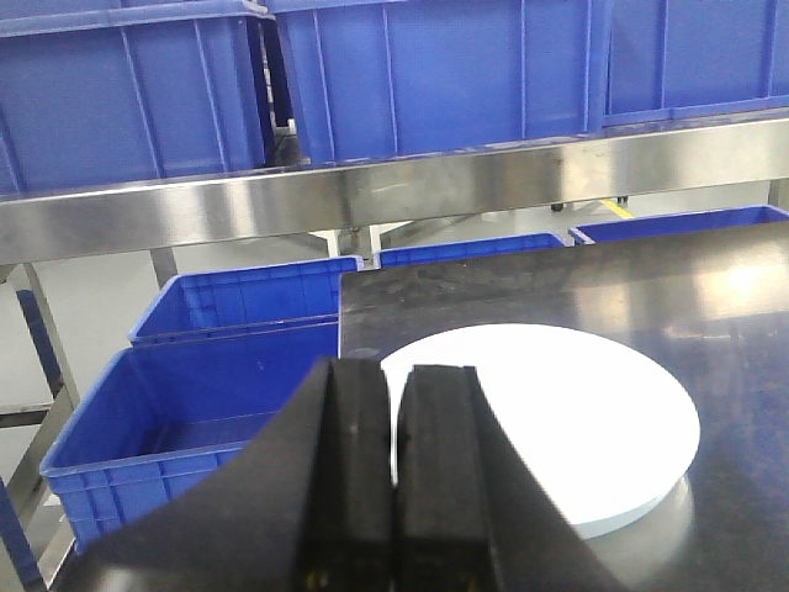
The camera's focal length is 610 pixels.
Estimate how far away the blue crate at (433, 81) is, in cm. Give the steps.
Physical size ~ 32.5 cm
Edge pixels: (289, 81), (604, 81)
Apparent size = 604 - 289 = 315 px
Depth = focal length * physical size / apparent size = 610 * 32.5 / 315 = 62.9 cm
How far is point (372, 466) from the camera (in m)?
0.09
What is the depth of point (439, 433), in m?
0.09
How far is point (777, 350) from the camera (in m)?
0.40
